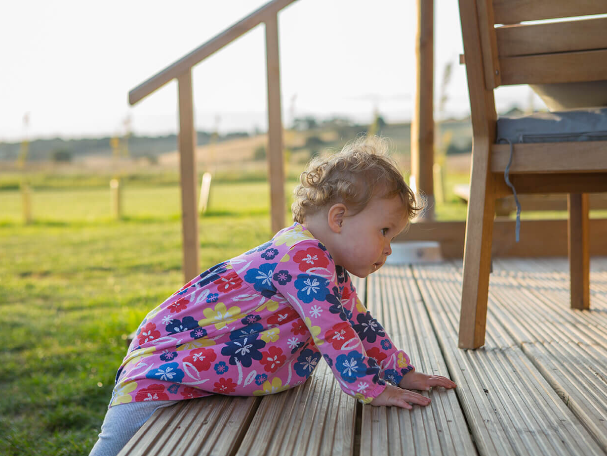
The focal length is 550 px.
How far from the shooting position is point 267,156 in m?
2.18

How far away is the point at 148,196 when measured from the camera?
10286mm

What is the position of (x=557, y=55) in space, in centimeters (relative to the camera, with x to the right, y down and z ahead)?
(60, -40, 128)

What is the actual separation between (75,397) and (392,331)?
103 cm

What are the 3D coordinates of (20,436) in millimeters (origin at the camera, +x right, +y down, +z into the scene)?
(-765, 564, 1498)

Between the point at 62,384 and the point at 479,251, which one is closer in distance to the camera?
the point at 479,251

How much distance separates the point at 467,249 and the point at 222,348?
0.67 metres

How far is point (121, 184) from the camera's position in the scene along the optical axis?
802 centimetres

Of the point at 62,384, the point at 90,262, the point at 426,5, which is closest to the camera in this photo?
the point at 62,384

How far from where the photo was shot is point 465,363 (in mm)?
1276

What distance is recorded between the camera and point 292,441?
0.89 meters

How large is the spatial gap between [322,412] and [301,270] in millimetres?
266

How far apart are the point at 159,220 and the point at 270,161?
5.68 m

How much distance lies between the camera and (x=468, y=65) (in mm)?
1283

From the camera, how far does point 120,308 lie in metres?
3.18

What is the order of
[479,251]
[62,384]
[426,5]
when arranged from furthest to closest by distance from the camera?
1. [426,5]
2. [62,384]
3. [479,251]

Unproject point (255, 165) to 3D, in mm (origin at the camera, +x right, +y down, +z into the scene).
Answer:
(-831, -1084, 9545)

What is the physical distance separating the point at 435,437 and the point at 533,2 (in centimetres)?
99

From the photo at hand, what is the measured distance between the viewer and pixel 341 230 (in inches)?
45.2

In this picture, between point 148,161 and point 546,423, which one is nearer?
point 546,423

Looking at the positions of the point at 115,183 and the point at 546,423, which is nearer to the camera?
the point at 546,423

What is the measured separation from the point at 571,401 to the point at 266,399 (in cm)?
58

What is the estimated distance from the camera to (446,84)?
22.2 feet
